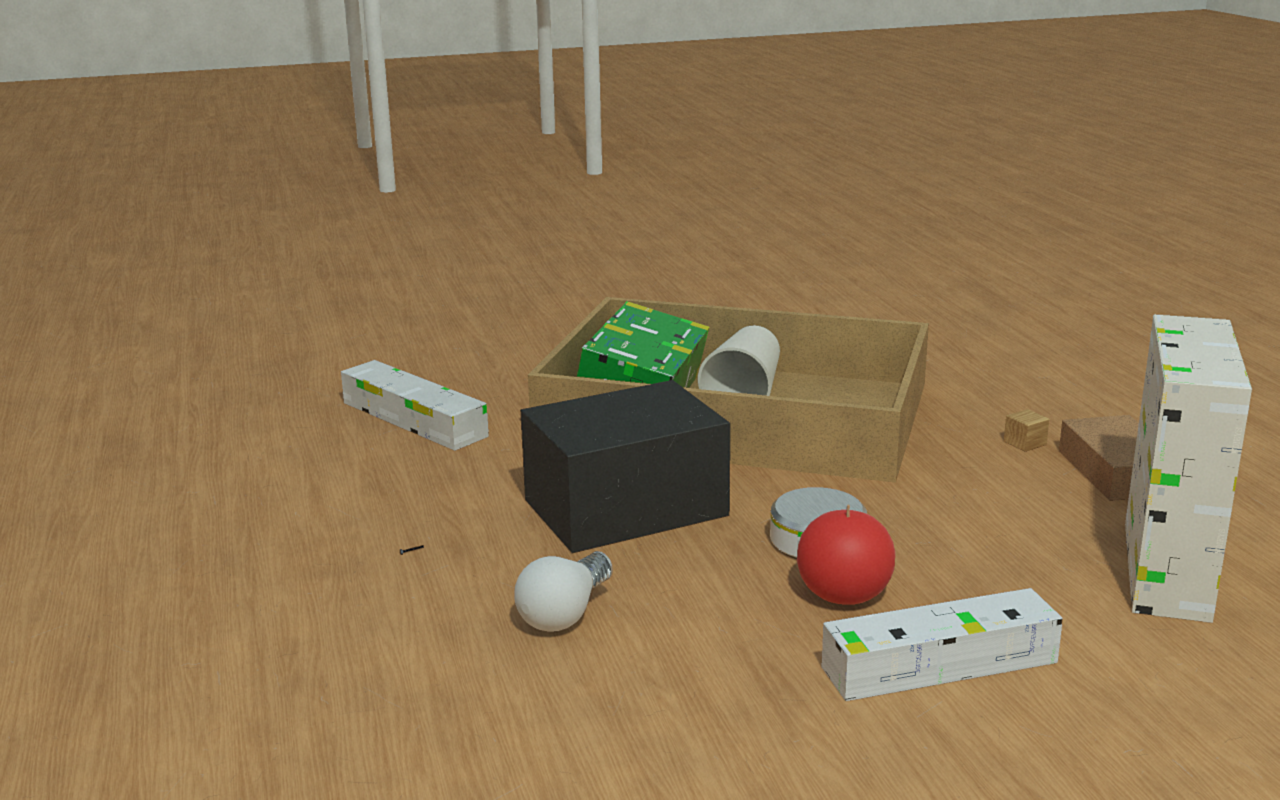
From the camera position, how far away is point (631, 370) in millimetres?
1449

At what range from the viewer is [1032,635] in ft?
3.41

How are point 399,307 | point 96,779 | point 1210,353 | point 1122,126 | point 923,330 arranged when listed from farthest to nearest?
1. point 1122,126
2. point 399,307
3. point 923,330
4. point 1210,353
5. point 96,779

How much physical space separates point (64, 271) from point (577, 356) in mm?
931

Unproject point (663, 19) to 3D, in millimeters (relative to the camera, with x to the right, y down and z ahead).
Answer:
(68, -1105, 4016)

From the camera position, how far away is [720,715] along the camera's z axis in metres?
1.00

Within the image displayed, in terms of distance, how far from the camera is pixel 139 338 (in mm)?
1764

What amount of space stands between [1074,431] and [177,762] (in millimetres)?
882

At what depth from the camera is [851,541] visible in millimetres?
1103

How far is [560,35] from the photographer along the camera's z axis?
394.8 cm

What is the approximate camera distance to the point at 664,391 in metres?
1.32

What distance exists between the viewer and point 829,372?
1.60 m

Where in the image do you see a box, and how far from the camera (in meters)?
[644, 348], 1.486 meters

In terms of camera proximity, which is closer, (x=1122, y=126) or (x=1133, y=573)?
(x=1133, y=573)

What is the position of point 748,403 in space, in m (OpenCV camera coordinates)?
(0.107, 0.003, 1.361)

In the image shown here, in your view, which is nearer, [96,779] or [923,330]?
[96,779]

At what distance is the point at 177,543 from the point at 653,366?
50.4 cm

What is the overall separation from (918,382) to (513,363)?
484 mm
